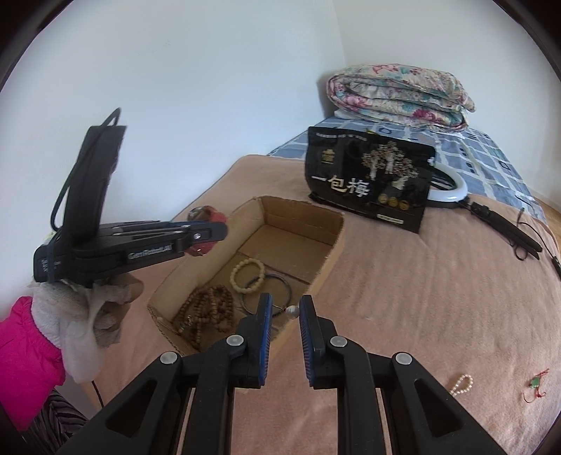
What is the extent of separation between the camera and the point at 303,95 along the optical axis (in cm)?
80.7

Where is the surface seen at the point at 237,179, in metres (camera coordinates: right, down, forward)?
(-0.122, -0.176, 0.566)

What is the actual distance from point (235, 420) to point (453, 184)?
632 millimetres

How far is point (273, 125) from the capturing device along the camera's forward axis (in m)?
0.721

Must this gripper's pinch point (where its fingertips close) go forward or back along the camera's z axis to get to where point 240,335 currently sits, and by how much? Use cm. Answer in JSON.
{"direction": "back", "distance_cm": 4.5}

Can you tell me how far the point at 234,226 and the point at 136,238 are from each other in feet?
0.766

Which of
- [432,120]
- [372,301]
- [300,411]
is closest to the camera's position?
[300,411]

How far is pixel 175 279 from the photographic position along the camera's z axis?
275 mm

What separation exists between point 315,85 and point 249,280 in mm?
1019

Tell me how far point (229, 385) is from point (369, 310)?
233mm

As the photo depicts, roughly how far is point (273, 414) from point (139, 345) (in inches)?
9.16

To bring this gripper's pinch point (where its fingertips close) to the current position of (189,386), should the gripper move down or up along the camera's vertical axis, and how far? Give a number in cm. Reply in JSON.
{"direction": "down", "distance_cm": 1.8}

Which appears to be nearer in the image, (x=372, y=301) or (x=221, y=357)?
(x=221, y=357)

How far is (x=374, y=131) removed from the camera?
760 mm

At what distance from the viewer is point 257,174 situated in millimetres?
566

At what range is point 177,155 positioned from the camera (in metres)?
0.459

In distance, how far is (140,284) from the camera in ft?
0.527

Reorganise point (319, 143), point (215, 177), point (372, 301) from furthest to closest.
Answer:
point (215, 177) > point (319, 143) > point (372, 301)

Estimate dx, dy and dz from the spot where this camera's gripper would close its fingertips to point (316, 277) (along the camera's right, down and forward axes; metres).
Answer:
(0.035, 0.000, 0.096)

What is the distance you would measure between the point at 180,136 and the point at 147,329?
1.438 ft

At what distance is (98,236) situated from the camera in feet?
0.347

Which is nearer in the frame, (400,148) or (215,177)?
(400,148)

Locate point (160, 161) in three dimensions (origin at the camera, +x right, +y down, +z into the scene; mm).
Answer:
(-287, -194, 425)

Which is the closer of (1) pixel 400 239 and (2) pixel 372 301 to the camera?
(2) pixel 372 301

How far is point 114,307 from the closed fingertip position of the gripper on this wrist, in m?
0.144

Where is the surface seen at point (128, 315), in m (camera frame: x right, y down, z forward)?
(-0.277, 0.132, 0.302)

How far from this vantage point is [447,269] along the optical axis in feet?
0.850
